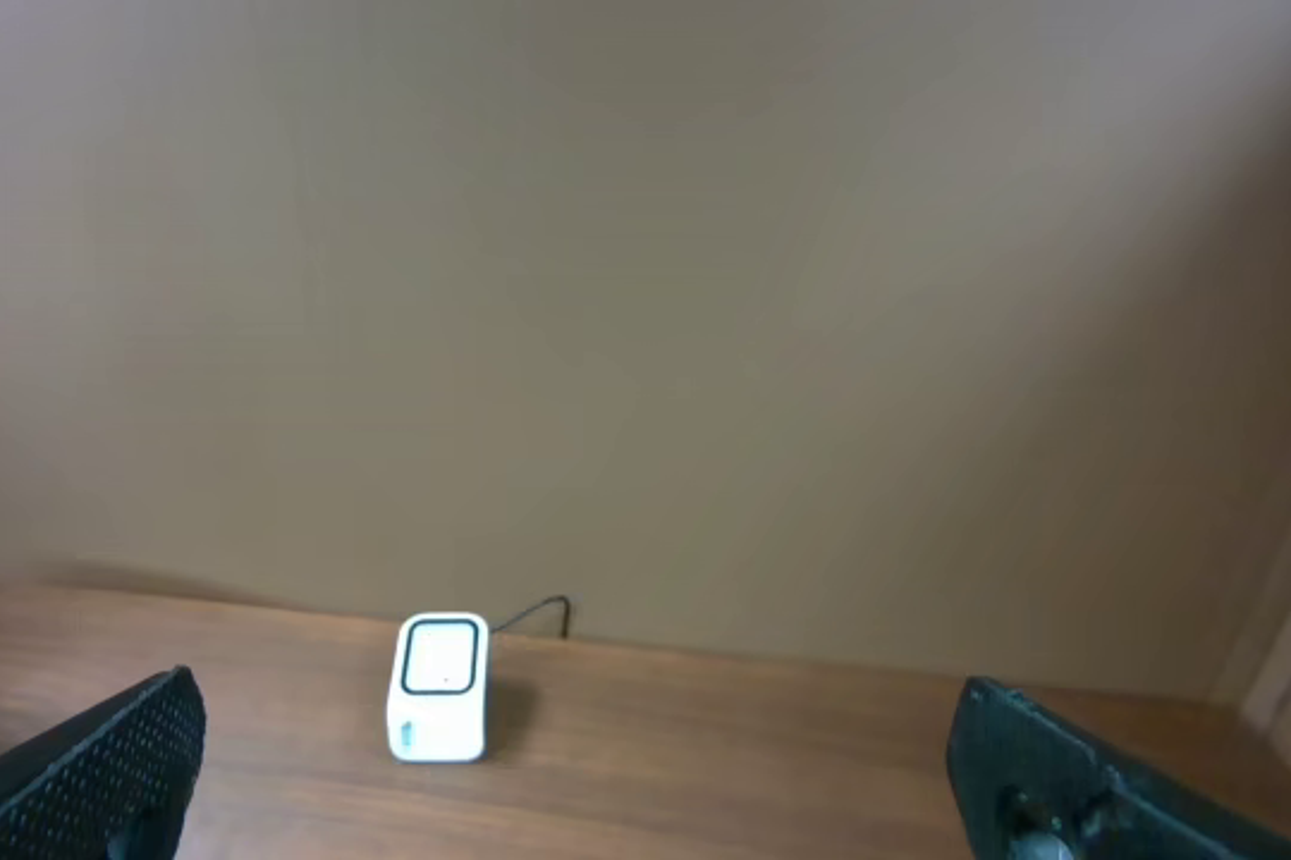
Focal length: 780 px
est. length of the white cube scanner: 5.5 inches
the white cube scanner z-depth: 28.6 inches
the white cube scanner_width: 3.5 inches
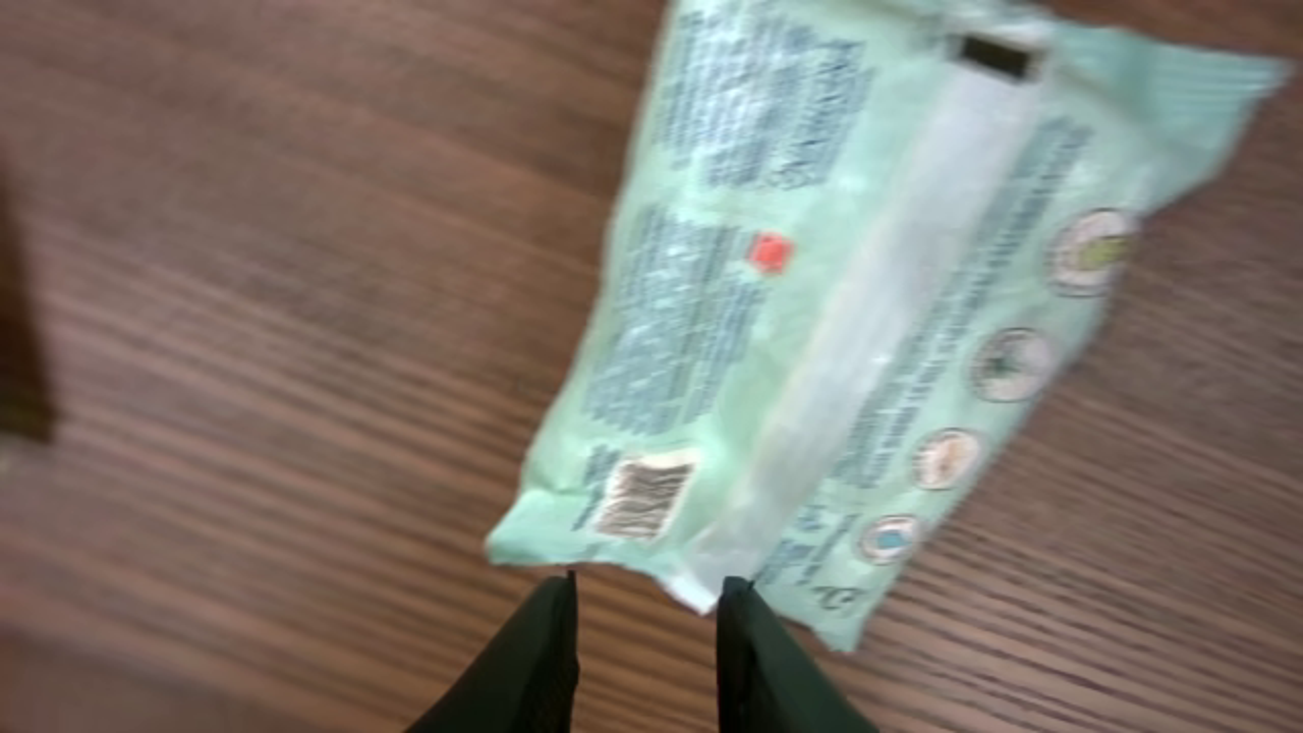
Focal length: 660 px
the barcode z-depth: 5.1 inches
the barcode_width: 0.6 inches
